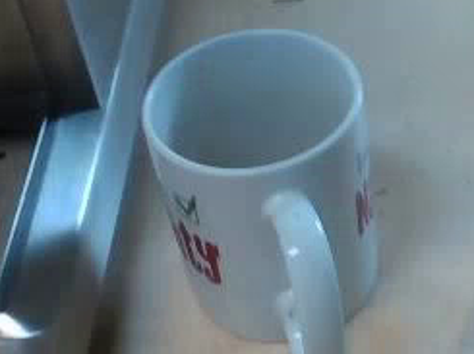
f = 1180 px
- the white mug aperture needed: 78 mm
- true length of the white mug: 121 mm
